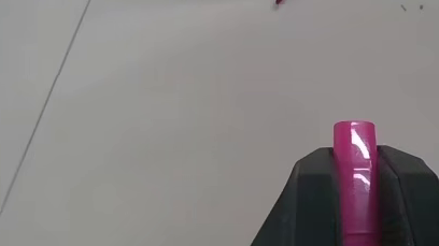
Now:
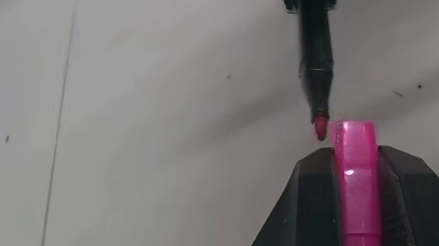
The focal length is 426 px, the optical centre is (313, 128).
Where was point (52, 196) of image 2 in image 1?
[89, 15]
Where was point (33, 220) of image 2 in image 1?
[67, 30]
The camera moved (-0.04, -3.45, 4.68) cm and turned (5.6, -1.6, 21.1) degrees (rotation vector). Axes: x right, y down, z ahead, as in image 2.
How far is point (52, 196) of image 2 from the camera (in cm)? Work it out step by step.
Same point in image 1: (89, 15)
Lens distortion: small
With the camera's turn undone = (89, 15) rotated by (-5.6, 1.6, -21.1) degrees = (89, 142)
Shift in y = 142 − 196 = -54 px
Pixels from centre = 142 − 128 = 14 px
Depth = (focal length × move down − pixels from centre × move ahead) ÷ shift = (426 × (-3.45) − 14 × 4.68) ÷ (-54) = (-1469.7 − 65.52) ÷ (-54) = -1535.22 ÷ (-54) = 28.4 cm
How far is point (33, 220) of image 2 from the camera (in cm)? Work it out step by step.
Same point in image 1: (67, 30)
Lens distortion: too large to triangulate
Depth by eye ≈ 27.4 cm
